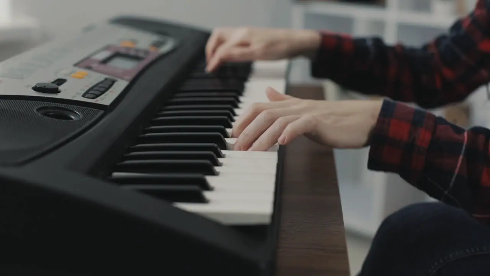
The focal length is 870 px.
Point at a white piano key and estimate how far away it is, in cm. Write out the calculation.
Pixel: (232, 211)
Endpoints: (174, 205), (271, 214)
Span in the image = √((271 - 174)² + (214 - 205)²) = 97 px
Real span ≈ 7.2 cm
Depth = focal length × real span / span in the image = 870 × 7.2 / 97 = 64.6 cm
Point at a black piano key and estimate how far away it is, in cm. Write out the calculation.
Pixel: (167, 167)
Endpoints: (115, 166), (214, 168)
Span in the image = √((214 - 115)² + (168 - 166)²) = 99 px
Real span ≈ 8.1 cm
Depth = focal length × real span / span in the image = 870 × 8.1 / 99 = 71.2 cm
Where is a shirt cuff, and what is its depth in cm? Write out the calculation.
Pixel: (400, 140)
Endpoints: (397, 173), (405, 105)
Span in the image = √((405 - 397)² + (173 - 105)²) = 68 px
Real span ≈ 6.5 cm
Depth = focal length × real span / span in the image = 870 × 6.5 / 68 = 83.2 cm
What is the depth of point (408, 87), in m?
1.188
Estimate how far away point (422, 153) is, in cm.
82.6
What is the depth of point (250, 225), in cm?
64.2
